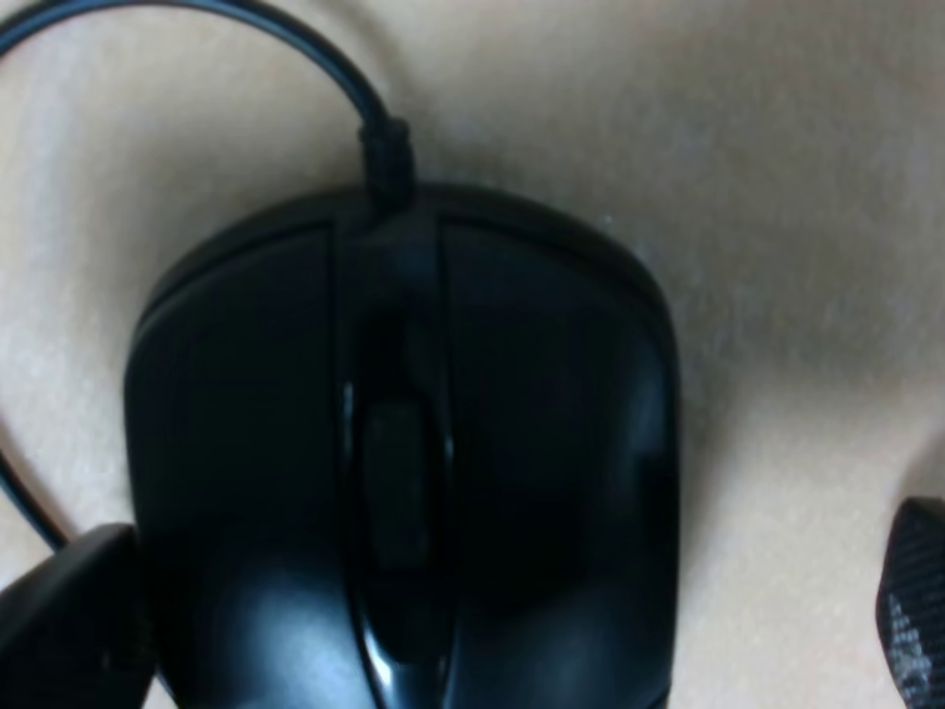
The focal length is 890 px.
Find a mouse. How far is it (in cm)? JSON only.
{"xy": [402, 420], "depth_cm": 9.5}
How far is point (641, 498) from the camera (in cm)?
10.0
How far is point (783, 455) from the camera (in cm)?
12.1
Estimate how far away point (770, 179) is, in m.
0.099
